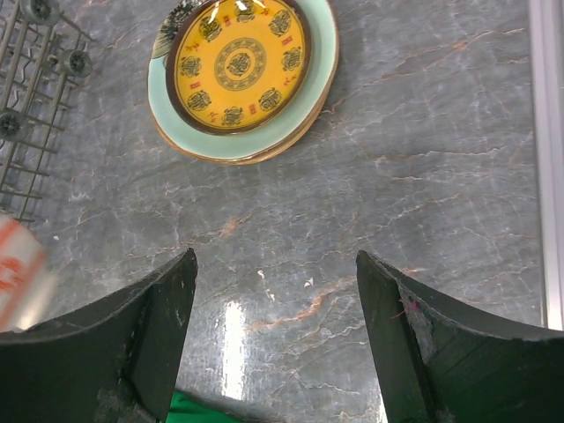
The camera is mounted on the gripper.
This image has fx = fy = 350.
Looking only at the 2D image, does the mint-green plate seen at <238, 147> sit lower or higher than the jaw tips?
higher
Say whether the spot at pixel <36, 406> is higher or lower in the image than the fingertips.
lower
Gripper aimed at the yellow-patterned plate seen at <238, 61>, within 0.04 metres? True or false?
false
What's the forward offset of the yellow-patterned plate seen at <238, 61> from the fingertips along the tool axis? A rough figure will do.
0.25 metres
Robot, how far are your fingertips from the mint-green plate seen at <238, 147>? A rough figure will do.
0.19 metres
